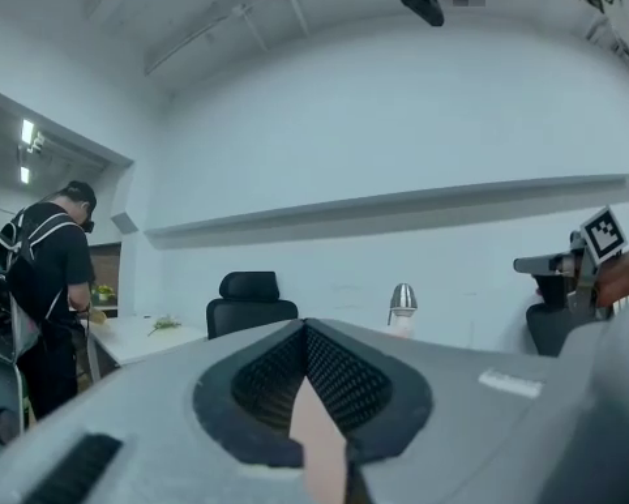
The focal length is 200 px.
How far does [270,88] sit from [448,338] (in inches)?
73.99

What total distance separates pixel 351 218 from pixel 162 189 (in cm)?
154.2

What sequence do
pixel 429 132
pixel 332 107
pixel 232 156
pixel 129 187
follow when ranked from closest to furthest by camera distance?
pixel 429 132 < pixel 332 107 < pixel 232 156 < pixel 129 187

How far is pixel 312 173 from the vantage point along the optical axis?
95.4cm

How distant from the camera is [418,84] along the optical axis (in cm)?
82.2

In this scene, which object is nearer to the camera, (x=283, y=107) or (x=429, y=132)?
(x=429, y=132)

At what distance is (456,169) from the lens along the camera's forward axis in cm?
75.9

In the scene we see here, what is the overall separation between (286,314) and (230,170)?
93.6 centimetres

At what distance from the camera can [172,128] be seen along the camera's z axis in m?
1.42

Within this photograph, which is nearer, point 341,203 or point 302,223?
point 341,203

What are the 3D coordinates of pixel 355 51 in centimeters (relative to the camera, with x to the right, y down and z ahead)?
(31.9, -135.3, 94.3)

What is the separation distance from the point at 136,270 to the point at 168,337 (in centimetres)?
82.0

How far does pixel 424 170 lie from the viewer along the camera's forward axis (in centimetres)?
80.1

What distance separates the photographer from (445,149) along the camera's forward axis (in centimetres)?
77.6

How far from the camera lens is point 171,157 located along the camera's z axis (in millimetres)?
1347

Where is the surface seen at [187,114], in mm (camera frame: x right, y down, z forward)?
(-1206, -1295, 1375)

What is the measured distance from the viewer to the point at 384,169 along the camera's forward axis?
854mm

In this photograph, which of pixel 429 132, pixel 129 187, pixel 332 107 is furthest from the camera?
pixel 129 187

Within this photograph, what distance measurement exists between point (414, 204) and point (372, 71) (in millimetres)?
870

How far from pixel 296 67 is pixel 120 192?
1.90m

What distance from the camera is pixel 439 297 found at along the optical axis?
2.889 feet

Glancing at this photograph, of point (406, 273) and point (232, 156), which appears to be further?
point (232, 156)

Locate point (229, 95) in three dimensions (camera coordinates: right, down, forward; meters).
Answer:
(-0.688, -1.272, 1.223)
